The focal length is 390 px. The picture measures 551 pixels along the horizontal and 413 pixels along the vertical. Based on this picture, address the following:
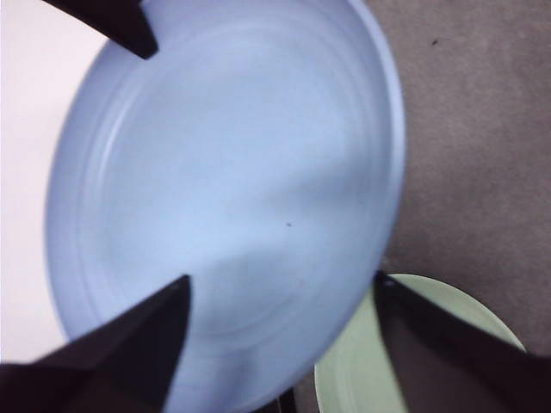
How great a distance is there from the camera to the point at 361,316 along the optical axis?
369 mm

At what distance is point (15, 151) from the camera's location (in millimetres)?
692

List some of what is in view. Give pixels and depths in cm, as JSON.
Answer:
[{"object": "plate", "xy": [233, 172], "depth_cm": 17.6}]

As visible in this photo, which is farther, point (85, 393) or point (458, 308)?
point (458, 308)

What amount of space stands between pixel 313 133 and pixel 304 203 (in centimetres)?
2.8

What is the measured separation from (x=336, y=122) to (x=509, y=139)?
209mm

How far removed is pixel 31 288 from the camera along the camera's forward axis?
65.4cm

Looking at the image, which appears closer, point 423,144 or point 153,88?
point 153,88

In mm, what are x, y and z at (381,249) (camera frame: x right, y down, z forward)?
(30, 13, 119)

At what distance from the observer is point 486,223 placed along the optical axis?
0.303 meters

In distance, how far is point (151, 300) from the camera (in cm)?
10.8

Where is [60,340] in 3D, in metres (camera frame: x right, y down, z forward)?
(-0.374, 0.225, 0.664)

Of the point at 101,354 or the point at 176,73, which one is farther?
the point at 176,73

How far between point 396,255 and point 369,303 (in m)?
0.051

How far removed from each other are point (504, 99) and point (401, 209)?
117 mm

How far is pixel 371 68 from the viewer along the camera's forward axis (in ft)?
0.435

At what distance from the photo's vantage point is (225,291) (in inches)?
6.53

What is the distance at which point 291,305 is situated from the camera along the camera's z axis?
0.146 m
